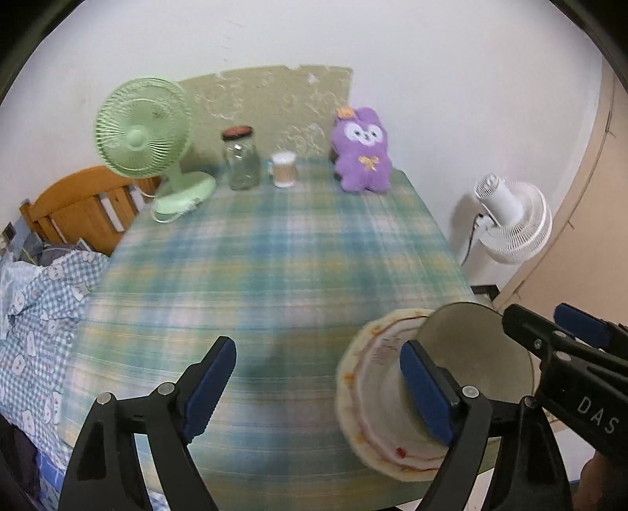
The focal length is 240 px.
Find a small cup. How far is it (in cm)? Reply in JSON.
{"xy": [282, 162], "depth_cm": 48.1}
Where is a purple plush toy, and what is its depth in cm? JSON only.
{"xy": [358, 135], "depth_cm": 47.5}
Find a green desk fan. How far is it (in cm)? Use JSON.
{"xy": [142, 133], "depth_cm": 28.5}
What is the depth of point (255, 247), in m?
0.404
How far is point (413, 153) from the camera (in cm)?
59.7
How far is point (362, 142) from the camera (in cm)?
47.4
